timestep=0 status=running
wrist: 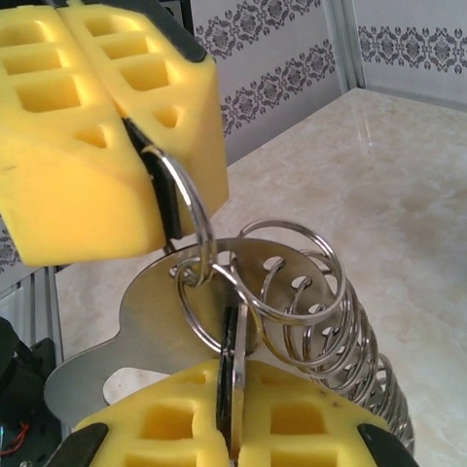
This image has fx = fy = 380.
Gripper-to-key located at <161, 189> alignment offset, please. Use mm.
About 12 millimeters left and 52 millimeters up.
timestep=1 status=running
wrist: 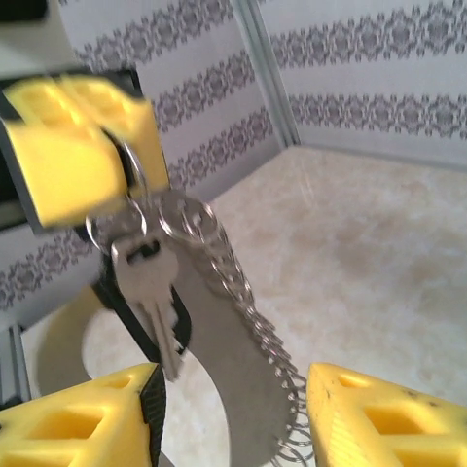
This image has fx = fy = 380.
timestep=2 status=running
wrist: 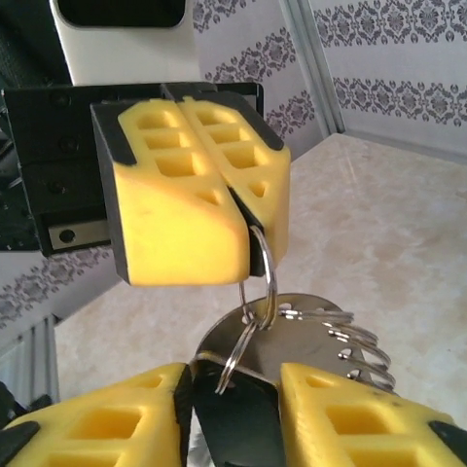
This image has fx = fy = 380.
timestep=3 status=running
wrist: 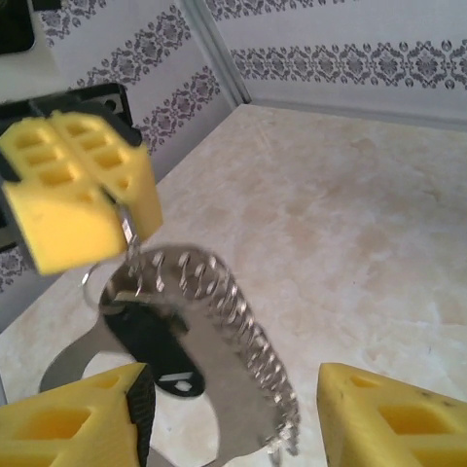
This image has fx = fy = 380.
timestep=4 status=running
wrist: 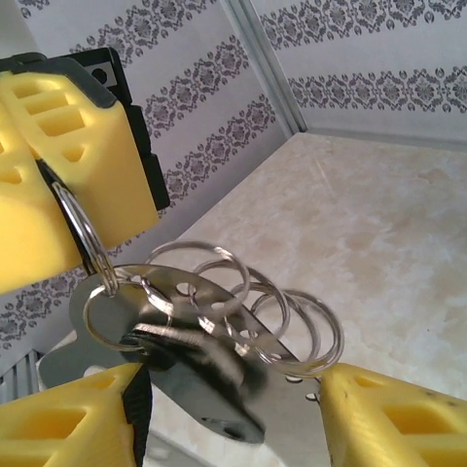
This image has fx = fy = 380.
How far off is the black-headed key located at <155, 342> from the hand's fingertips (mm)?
About 29 millimeters.
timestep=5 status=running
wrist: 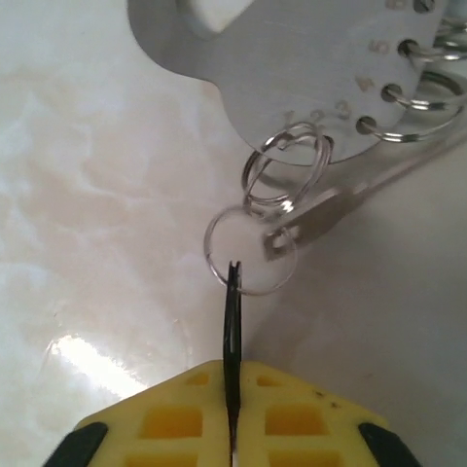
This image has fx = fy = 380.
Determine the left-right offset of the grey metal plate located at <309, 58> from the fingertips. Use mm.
Estimate: 19 millimeters right.
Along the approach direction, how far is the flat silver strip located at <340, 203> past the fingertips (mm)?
Roughly 18 millimeters ahead of the tips.
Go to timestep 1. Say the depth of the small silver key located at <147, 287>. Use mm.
The depth is 122 millimeters.
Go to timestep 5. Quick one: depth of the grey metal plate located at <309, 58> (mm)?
Close to 95 millimeters.
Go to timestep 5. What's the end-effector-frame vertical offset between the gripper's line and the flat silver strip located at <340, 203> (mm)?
That's 40 millimeters up, gripper frame.
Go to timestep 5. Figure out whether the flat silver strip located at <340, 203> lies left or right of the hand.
Should be right.
